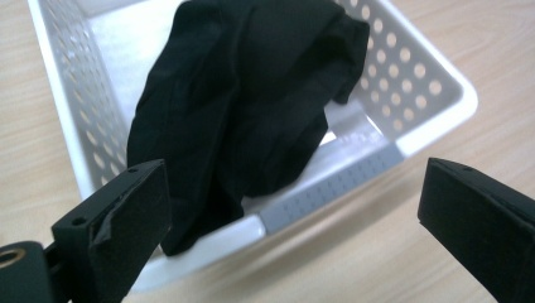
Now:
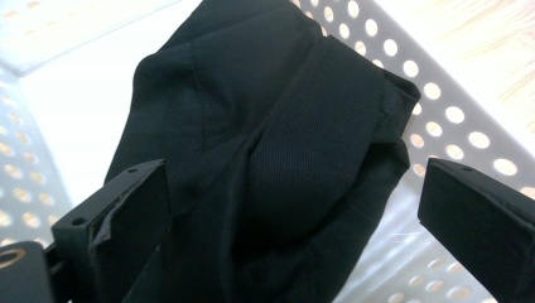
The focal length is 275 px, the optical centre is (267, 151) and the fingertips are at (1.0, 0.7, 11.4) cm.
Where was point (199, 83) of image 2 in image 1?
[222, 17]
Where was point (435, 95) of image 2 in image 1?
[379, 27]
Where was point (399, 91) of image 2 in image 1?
[354, 24]
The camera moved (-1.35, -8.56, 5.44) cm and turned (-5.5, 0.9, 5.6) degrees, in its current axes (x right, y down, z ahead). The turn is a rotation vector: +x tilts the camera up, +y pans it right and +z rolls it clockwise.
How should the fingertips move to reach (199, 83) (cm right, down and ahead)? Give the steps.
Match in image 1: (222, 17)
Lens distortion: small
Corrected for the turn = (222, 17) rotated by (5.5, -0.9, -5.6) degrees = (200, -12)
Disparity in y = -12 − 83 = -95 px
Pixels from centre = -12 − 151 = -163 px
Depth = (focal length × move down − pixels from centre × move ahead) ÷ disparity = (275 × (-8.56) − (-163) × 5.44) ÷ (-95) = (-2354 − (-886.72)) ÷ (-95) = -1467.28 ÷ (-95) = 15.4 cm
Right of the camera = (x − centre x) × depth ÷ focal length = (199 − 267) × 15.4 ÷ 275 = -3.8 cm
Down from the camera = (y − centre y) × depth ÷ focal length = (83 − 151) × 15.4 ÷ 275 = -3.8 cm
From the fingertips = (right, down, depth) − fingertips = (-3.8, -3.8, 15.4) − (1.0, 0.7, 11.4) = (-4.8, -4.5, 4.0) cm
Would the fingertips close on that exact spot? no
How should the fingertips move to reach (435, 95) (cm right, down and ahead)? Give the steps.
Match in image 1: (379, 27)
Lens distortion: small
Corrected for the turn = (379, 27) rotated by (5.5, -0.9, -5.6) degrees = (365, -16)
Disparity in y = -16 − 95 = -111 px
Pixels from centre = -16 − 151 = -167 px
Depth = (focal length × move down − pixels from centre × move ahead) ÷ disparity = (275 × (-8.56) − (-167) × 5.44) ÷ (-111) = (-2354 − (-908.48)) ÷ (-111) = -1445.52 ÷ (-111) = 13.0 cm
Right of the camera = (x − centre x) × depth ÷ focal length = (435 − 267) × 13.0 ÷ 275 = 7.9 cm
Down from the camera = (y − centre y) × depth ÷ focal length = (95 − 151) × 13.0 ÷ 275 = -2.6 cm
From the fingertips = (right, down, depth) − fingertips = (7.9, -2.6, 13.0) − (1.0, 0.7, 11.4) = (6.9, -3.3, 1.6) cm
Would the fingertips close on that exact spot? no
